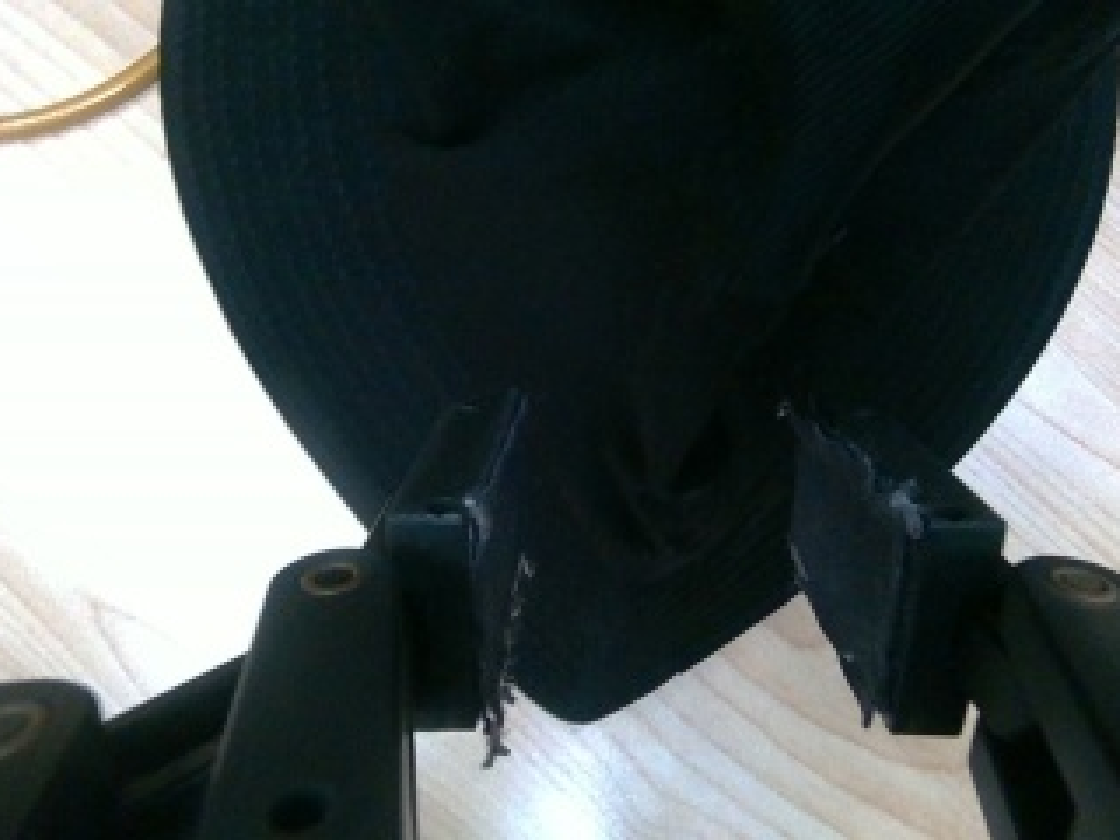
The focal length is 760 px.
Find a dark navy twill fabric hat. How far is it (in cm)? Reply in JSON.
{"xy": [680, 215], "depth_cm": 19.4}
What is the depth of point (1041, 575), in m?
0.069
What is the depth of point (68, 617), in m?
0.195
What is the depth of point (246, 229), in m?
0.189
